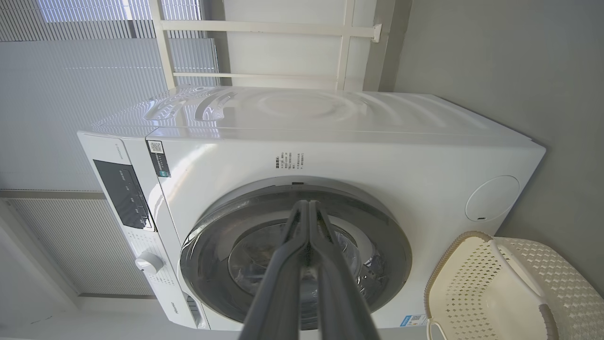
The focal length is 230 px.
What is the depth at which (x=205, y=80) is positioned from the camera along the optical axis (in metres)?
1.071

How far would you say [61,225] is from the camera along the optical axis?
1398 mm

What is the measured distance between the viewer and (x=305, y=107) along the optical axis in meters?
0.516

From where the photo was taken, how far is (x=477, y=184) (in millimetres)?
401

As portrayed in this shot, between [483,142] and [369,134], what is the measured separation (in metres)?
0.190

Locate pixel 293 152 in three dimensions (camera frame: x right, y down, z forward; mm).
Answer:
(-15, -28, 365)

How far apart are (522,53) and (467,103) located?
0.512 ft

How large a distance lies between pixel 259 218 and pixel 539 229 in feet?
1.633

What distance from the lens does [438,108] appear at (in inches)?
22.07

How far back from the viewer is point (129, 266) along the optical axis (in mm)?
1594

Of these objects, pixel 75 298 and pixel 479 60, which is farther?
pixel 75 298

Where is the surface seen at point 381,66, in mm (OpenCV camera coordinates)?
(331, -434, 961)

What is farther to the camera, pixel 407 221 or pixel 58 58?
pixel 58 58

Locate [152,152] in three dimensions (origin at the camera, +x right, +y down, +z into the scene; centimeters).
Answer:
(-23.9, -2.7, 36.1)

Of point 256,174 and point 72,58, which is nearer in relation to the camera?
point 256,174

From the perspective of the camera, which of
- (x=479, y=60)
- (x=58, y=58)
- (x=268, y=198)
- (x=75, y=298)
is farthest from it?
(x=75, y=298)

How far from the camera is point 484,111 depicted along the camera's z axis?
0.529 metres

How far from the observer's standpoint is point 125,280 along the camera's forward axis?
5.434ft

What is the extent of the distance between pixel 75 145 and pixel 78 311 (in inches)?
53.08

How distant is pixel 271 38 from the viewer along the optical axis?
39.22 inches

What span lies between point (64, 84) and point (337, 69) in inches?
50.76

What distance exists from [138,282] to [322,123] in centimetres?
199.9

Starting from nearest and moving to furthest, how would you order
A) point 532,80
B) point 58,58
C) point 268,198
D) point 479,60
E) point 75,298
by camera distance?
point 268,198 < point 532,80 < point 479,60 < point 58,58 < point 75,298
